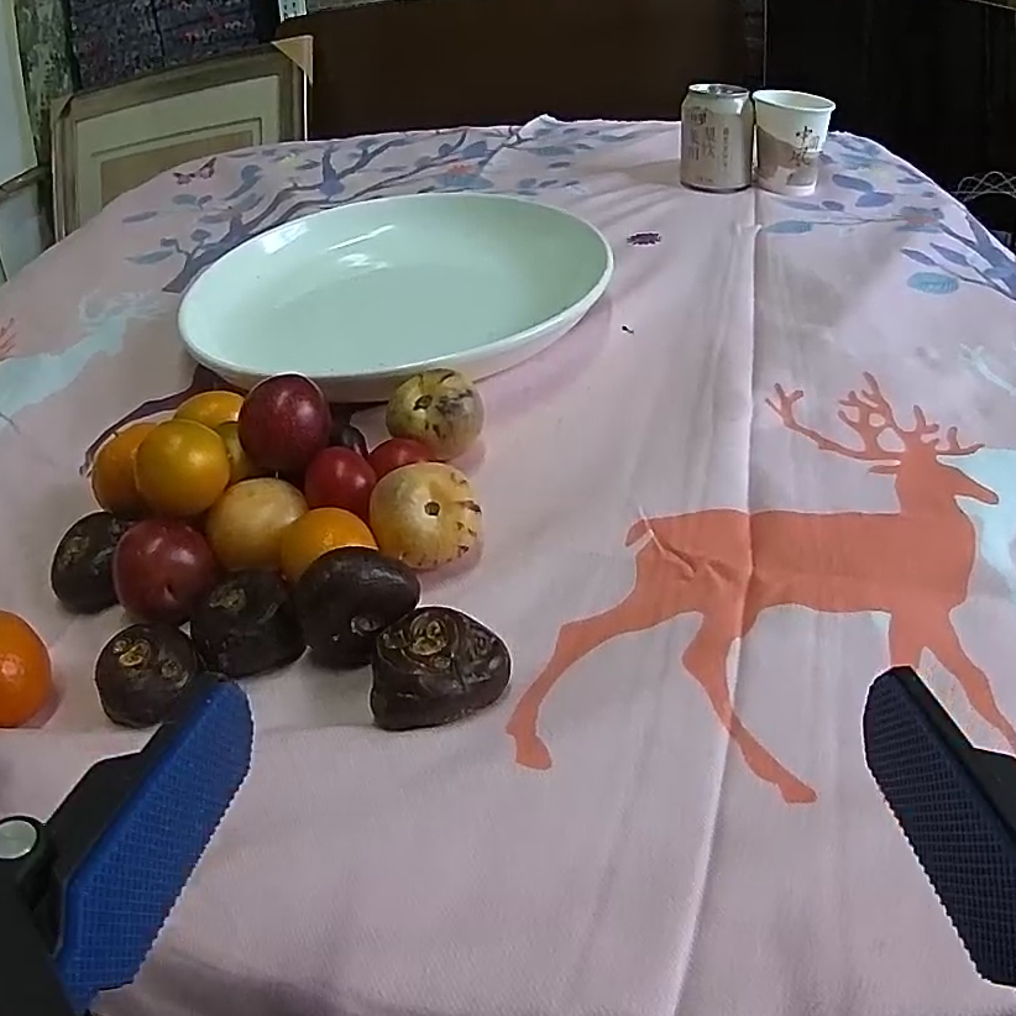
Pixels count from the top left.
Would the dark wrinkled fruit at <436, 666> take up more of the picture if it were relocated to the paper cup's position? No
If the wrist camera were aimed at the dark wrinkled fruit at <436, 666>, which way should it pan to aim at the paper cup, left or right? Right
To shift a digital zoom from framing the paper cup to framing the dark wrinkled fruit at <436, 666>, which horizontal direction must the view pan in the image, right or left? Left
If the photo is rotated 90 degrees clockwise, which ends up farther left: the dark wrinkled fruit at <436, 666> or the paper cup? The dark wrinkled fruit
